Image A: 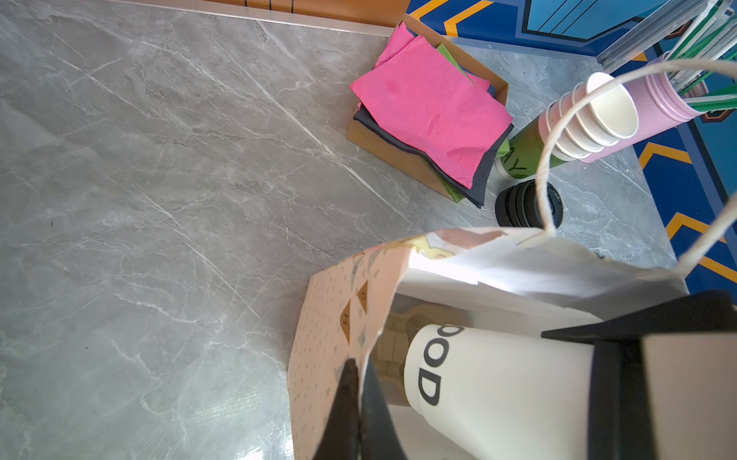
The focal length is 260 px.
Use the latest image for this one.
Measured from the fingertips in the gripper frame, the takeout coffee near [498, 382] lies 0.074 m right, 0.042 m down and 0.024 m forward.
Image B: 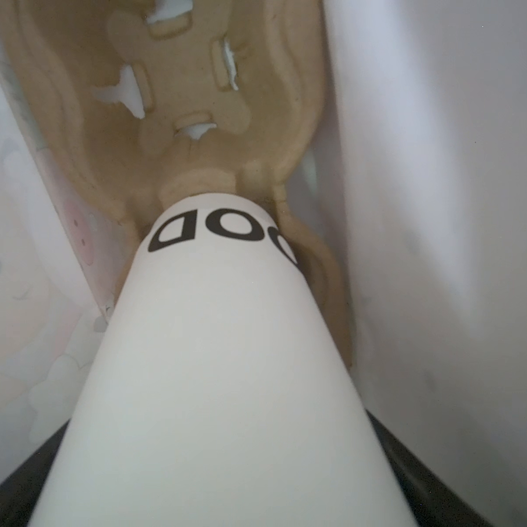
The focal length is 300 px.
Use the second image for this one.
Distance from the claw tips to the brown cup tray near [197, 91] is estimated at 0.116 m.
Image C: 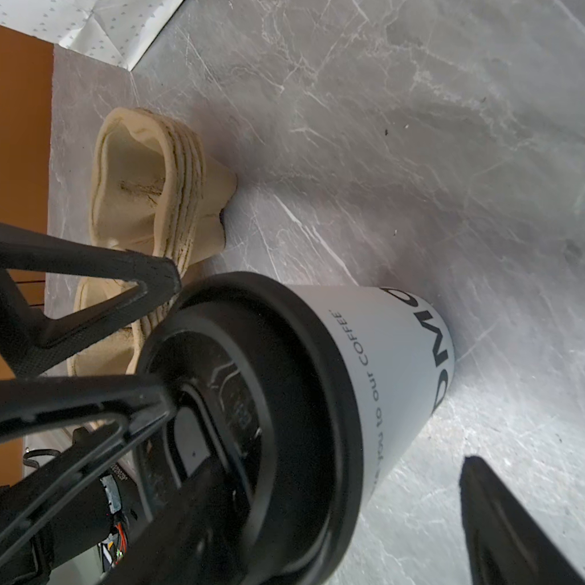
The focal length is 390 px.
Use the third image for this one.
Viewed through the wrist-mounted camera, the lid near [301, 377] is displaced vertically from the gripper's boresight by 0.017 m up.
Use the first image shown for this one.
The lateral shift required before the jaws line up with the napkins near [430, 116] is 0.114 m right.
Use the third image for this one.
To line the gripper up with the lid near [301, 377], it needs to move 0.010 m left.
